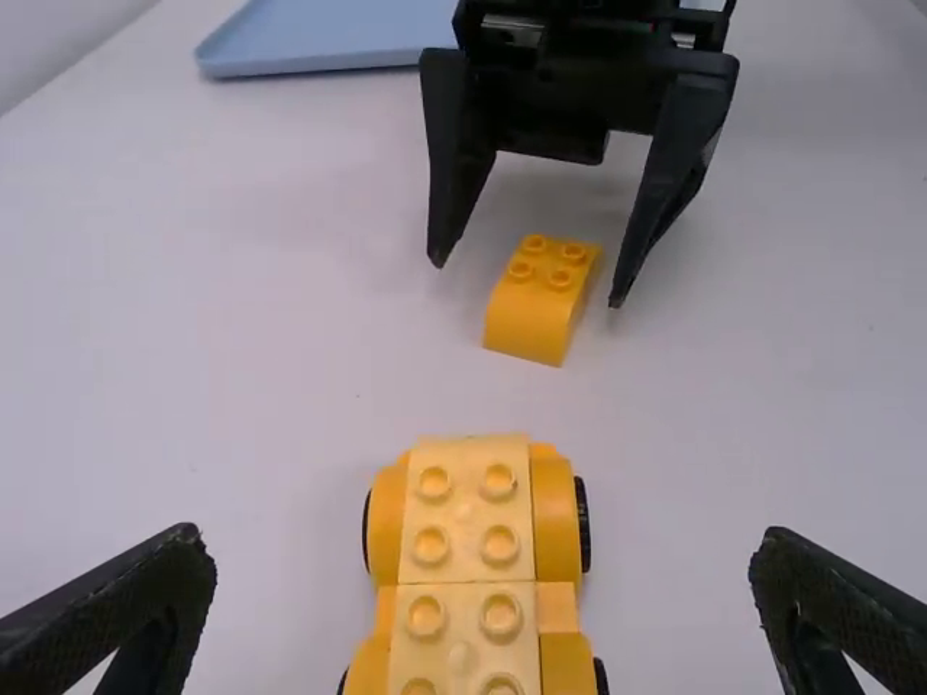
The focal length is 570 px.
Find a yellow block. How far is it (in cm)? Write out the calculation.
Position in the image: (465, 637)
Edge pixels: (393, 638), (538, 638)
Size in pixels = 538 - 393 = 145 px
Real size ~ 3.1 cm
Distance = focal length * real size / size in pixels = 570 * 3.1 / 145 = 12.2 cm
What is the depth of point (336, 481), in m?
0.194
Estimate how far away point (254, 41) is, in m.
0.477
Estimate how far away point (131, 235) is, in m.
0.306
